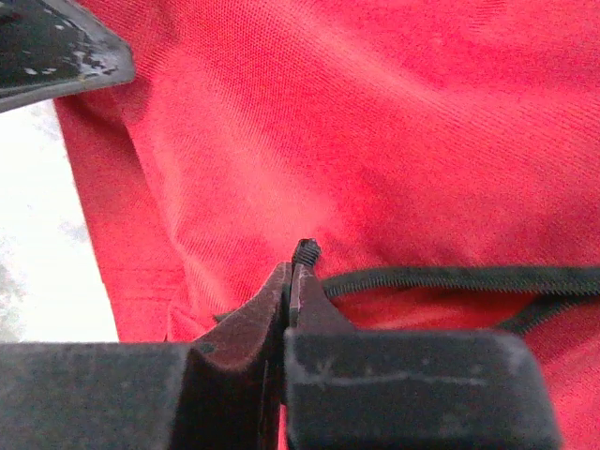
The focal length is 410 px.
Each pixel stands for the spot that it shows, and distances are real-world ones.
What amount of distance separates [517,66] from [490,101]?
0.013 meters

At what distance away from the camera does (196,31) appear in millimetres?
149

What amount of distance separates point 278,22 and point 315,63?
1.9 cm

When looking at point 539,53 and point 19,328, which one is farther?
point 19,328

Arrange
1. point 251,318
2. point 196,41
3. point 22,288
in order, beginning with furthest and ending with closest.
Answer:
point 22,288 → point 196,41 → point 251,318

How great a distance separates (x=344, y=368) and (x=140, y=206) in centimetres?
20.9

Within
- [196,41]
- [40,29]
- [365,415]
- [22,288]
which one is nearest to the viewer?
[365,415]

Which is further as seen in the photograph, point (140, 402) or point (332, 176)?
point (332, 176)

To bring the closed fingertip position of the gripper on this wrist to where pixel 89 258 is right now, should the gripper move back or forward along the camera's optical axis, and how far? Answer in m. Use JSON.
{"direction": "forward", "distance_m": 0.115}

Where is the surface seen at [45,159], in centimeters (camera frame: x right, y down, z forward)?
(-15.8, -4.1, 25.5)

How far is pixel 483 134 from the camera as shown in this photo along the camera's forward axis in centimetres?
12.0

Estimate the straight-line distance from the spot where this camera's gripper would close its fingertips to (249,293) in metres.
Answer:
0.030

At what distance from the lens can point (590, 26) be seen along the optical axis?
0.112 metres

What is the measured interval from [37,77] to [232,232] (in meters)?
0.082

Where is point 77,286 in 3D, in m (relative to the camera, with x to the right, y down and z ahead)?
(-0.146, 0.040, 0.269)

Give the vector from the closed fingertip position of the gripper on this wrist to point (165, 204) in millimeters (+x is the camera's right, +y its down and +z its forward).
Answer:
(-55, -26, 21)

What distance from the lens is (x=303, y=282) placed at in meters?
0.121

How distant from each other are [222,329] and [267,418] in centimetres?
2.7

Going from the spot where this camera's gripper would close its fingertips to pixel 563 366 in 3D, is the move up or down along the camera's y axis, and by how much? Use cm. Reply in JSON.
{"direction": "down", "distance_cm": 3.7}

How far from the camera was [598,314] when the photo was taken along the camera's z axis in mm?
147

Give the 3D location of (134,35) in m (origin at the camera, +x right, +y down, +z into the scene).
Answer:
(-0.063, -0.072, 0.155)

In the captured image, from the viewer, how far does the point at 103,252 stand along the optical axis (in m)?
0.227

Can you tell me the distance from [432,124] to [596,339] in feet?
0.347

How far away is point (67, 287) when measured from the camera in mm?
270

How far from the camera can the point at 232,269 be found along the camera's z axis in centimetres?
16.7

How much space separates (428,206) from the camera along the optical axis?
0.134m
